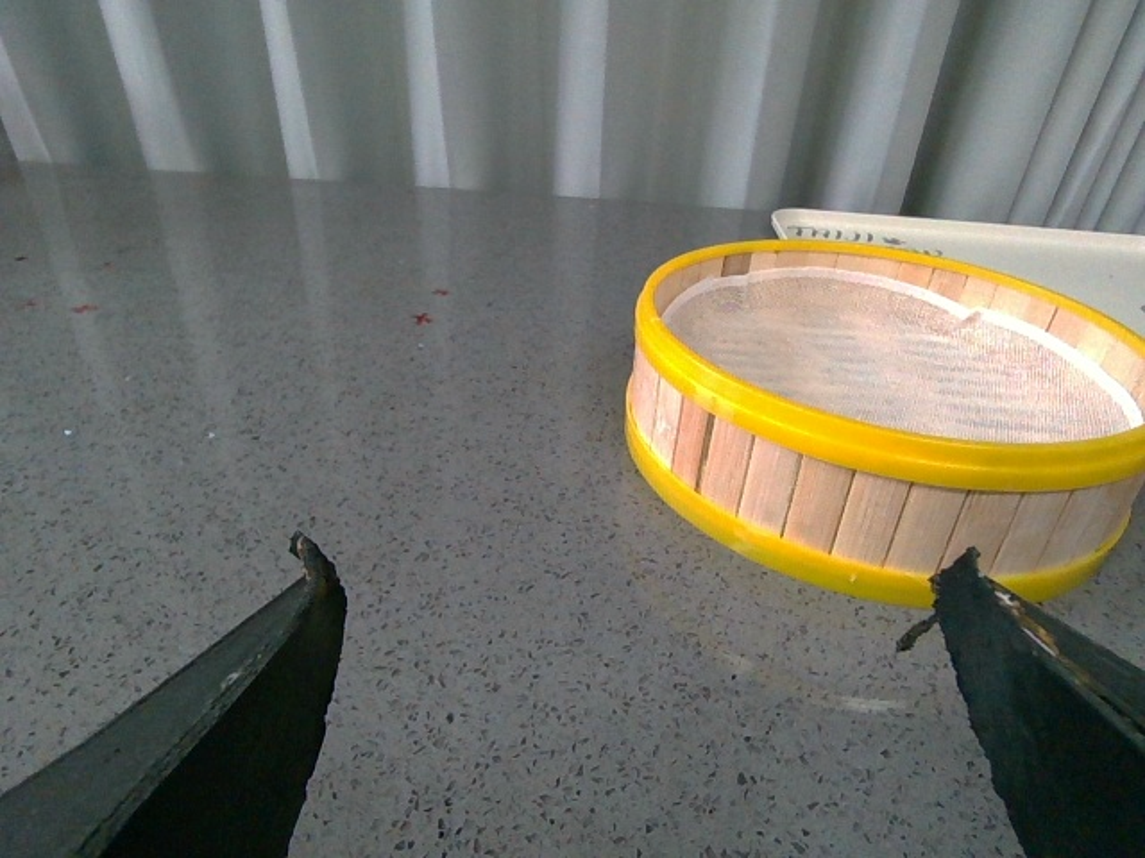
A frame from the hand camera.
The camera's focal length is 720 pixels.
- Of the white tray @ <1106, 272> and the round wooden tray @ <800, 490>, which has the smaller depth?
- the round wooden tray
